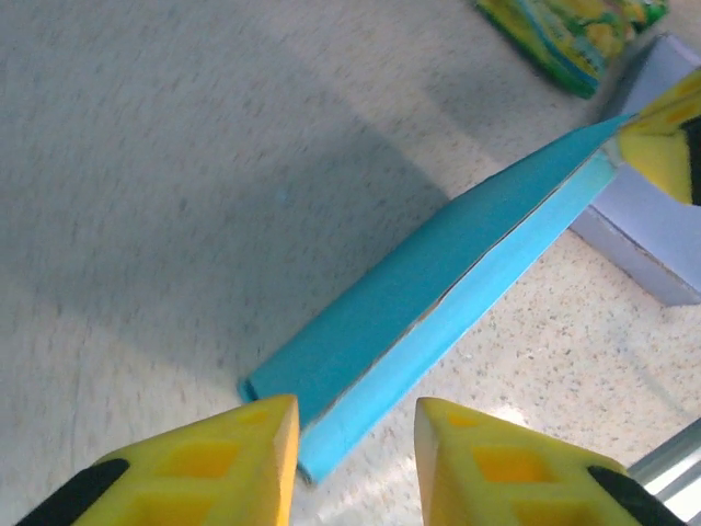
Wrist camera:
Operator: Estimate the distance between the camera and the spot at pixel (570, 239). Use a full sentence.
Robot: Seen from the camera, the spot at pixel (570, 239) lies at a depth of 34.8 cm.
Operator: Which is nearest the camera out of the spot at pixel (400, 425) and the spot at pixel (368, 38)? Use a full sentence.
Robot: Between the spot at pixel (400, 425) and the spot at pixel (368, 38), the lens is nearest to the spot at pixel (400, 425).
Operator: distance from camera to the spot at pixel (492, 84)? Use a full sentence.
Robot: The z-distance from the camera to the spot at pixel (492, 84) is 35.7 cm.
